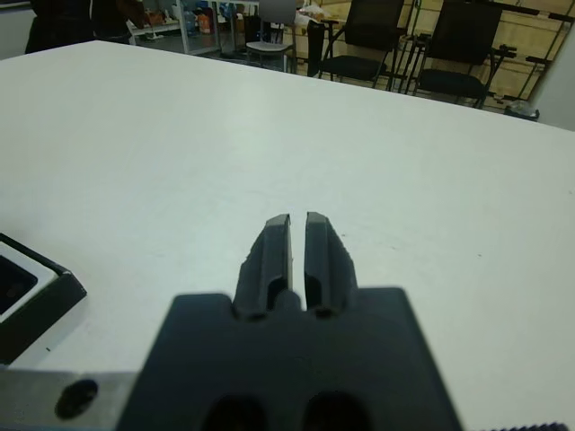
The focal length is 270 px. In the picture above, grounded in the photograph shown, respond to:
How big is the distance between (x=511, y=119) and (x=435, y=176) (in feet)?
0.903

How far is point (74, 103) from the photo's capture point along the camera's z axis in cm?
37.9

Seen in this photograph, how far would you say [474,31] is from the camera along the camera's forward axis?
1878 mm

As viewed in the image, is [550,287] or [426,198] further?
[426,198]

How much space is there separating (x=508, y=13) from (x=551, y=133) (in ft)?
7.691

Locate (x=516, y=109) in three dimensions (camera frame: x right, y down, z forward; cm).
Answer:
(167.4, -92.7, 200.0)

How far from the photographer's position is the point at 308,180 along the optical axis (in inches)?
10.52

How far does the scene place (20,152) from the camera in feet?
0.908

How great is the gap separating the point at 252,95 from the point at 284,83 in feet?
0.301

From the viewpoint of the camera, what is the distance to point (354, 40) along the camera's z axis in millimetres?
2212

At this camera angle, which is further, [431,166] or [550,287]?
[431,166]

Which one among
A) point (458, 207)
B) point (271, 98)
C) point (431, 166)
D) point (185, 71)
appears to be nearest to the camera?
point (458, 207)

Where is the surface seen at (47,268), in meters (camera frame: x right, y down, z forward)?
(-0.139, 0.021, 0.146)

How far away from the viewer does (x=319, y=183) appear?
0.867 feet

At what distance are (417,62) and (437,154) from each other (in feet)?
7.759

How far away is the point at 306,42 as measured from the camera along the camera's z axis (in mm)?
2441

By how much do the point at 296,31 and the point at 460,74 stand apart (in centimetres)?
146.9

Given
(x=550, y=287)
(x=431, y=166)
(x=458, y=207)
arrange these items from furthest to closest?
(x=431, y=166) > (x=458, y=207) > (x=550, y=287)

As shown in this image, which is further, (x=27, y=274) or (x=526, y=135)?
(x=526, y=135)

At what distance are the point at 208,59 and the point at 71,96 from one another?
0.304m

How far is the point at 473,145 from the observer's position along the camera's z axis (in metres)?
0.352

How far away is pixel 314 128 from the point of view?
359 millimetres

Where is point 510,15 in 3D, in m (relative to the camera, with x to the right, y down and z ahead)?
(1.558, -1.565, 1.855)
